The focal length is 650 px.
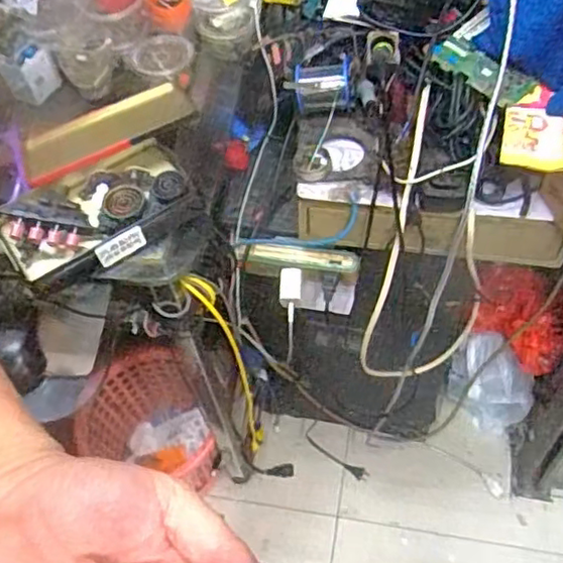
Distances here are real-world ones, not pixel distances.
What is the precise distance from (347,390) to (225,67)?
2.044ft

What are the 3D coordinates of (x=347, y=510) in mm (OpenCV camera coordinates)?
(136, 472, 1326)

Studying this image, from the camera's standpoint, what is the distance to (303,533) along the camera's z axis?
4.300ft

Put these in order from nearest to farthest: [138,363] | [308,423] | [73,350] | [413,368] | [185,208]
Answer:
[185,208] < [73,350] < [413,368] < [138,363] < [308,423]

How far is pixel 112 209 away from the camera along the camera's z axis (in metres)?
0.675

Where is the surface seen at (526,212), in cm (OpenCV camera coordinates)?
(28.8, -8.1, 75.6)

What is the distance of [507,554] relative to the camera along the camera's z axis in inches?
50.13

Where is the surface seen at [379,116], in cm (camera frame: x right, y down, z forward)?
(12.1, -20.2, 79.2)

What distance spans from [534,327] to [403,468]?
0.450 m

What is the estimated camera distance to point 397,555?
1.279m

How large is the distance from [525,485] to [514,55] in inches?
37.98

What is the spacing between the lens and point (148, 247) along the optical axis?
679mm

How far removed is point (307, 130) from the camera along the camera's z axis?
2.756 feet

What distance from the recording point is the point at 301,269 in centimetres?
87.5

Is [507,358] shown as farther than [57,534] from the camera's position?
Yes

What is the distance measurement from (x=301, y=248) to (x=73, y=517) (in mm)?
608

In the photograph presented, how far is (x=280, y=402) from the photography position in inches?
51.87

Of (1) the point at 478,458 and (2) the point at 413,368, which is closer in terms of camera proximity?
(2) the point at 413,368

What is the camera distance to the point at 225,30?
0.833 m

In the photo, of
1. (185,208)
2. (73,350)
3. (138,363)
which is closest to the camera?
(185,208)

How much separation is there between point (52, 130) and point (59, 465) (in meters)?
0.597

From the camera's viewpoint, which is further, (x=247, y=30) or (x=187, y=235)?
(x=247, y=30)

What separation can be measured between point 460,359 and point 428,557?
398 millimetres
